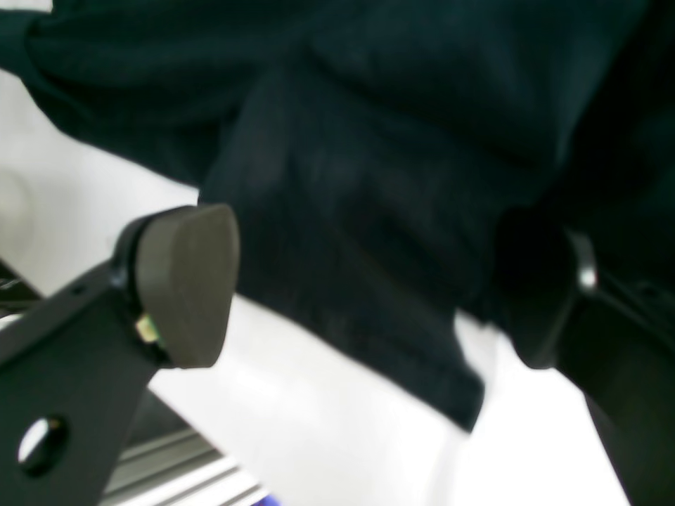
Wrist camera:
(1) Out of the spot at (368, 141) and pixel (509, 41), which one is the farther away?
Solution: spot at (368, 141)
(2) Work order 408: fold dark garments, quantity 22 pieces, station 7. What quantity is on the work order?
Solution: 22 pieces
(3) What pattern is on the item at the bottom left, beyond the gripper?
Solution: It has light and dark stripes.
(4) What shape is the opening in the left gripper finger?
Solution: The opening in the left gripper finger is round.
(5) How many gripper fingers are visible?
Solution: Two gripper fingers are visible.
